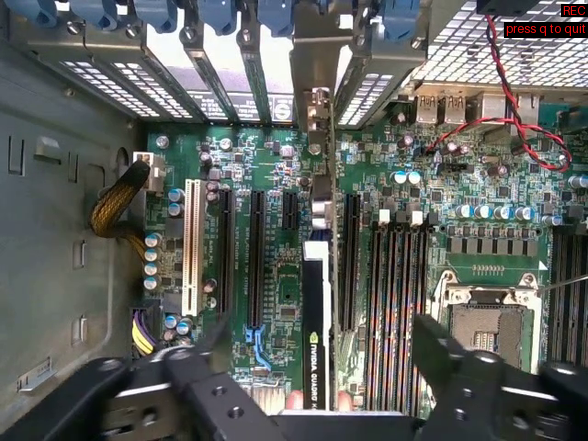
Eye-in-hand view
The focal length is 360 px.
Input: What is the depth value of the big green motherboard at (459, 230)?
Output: Estimated at 0.242m.
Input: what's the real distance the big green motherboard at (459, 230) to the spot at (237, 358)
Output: About 0.172m.
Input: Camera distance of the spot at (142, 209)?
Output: Looks like 0.239m.
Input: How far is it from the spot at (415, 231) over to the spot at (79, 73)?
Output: About 0.204m.
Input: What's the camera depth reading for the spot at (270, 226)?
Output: 0.240m.
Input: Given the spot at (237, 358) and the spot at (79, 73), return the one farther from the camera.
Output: The spot at (237, 358), it's more distant.
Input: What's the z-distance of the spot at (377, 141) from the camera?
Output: It's roughly 0.240m from the lens.
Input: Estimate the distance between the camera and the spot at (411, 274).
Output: 0.241m or so.
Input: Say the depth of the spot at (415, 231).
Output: It's about 0.239m away.
